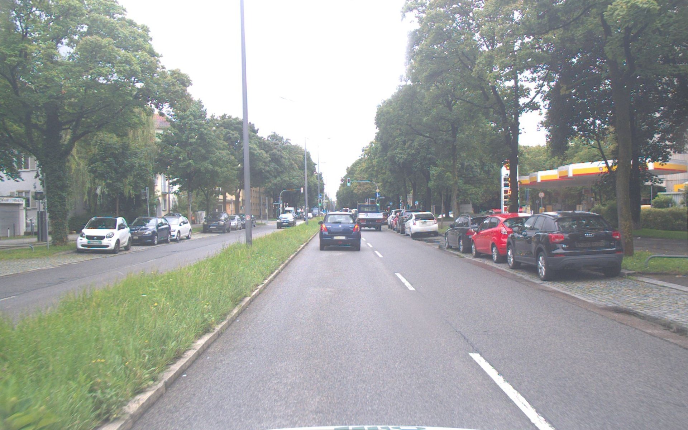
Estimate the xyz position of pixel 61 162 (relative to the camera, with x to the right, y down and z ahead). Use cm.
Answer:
(-1311, -213, 2630)

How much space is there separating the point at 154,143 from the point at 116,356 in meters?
49.2

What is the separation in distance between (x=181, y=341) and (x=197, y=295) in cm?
169

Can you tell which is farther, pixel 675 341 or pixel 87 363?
pixel 675 341

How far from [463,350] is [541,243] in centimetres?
726

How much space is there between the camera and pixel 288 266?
16.2 m

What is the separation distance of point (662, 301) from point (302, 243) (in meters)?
17.1

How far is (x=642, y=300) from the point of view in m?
10.1

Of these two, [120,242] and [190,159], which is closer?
[120,242]

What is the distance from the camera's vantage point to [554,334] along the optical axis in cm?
747

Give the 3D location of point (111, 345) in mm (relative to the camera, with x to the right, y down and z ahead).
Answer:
(-1868, 1004, 4546)

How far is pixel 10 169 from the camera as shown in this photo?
4092 cm

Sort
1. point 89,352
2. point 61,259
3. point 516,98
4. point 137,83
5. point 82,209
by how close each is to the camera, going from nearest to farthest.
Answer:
1. point 89,352
2. point 61,259
3. point 516,98
4. point 137,83
5. point 82,209

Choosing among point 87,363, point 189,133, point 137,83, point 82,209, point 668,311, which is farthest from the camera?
point 82,209

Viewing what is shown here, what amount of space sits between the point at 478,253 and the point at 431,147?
24.7 meters

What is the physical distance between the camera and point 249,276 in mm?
10785

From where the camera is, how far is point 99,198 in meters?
48.6

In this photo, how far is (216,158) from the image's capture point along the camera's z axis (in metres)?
49.0

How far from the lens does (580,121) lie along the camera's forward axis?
90.2 feet

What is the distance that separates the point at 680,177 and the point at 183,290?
6818cm

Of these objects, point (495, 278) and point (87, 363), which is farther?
point (495, 278)

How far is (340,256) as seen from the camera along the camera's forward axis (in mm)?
19946

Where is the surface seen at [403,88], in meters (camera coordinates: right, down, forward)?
(3.34, -7.27, 35.94)
